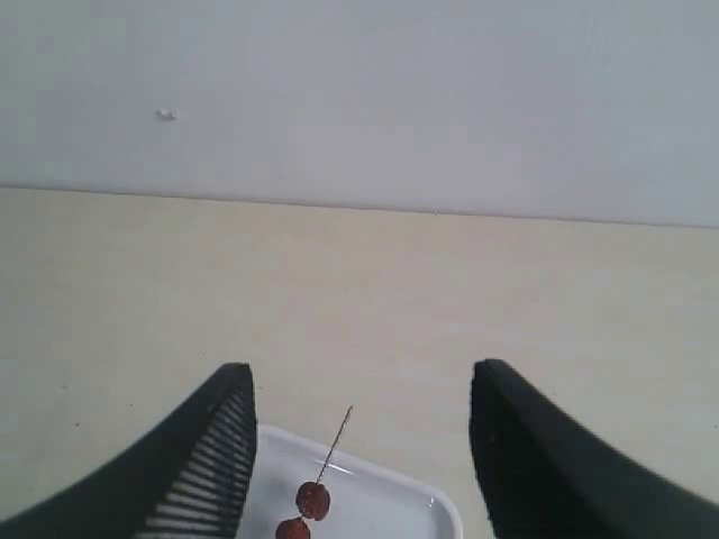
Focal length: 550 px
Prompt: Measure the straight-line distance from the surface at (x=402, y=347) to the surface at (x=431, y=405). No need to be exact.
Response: It comes to 6 cm.

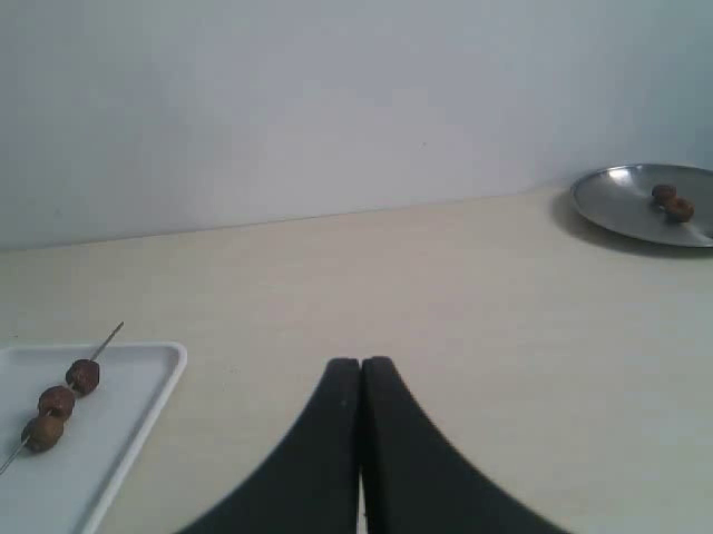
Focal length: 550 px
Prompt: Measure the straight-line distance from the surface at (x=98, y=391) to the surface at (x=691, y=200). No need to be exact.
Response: It comes to 62 cm.

